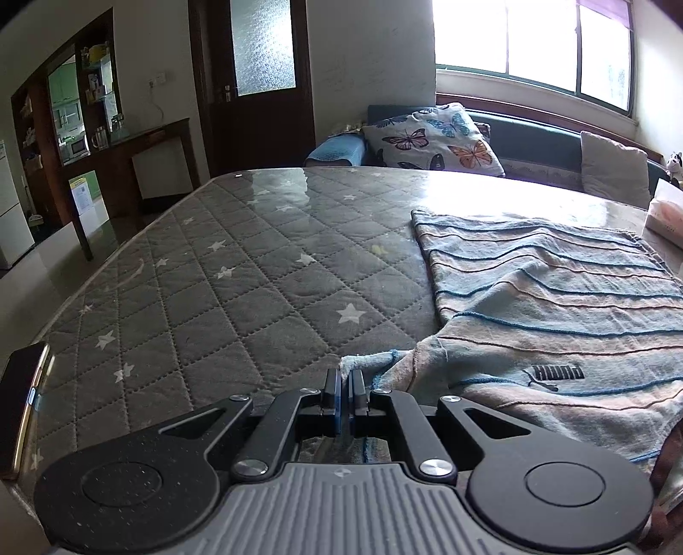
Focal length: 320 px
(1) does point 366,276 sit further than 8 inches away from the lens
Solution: Yes
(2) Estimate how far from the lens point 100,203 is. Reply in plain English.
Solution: The distance from the camera to point 100,203 is 109.4 inches.
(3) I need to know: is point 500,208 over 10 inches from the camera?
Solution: Yes
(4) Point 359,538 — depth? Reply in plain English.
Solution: From the lens, point 359,538 is about 1.6 inches away.
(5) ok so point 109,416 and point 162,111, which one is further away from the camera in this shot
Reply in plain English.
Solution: In this photo, of point 109,416 and point 162,111, the more distant one is point 162,111.
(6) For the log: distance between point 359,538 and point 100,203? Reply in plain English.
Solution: As the crow flies, point 359,538 to point 100,203 is 163.3 inches.
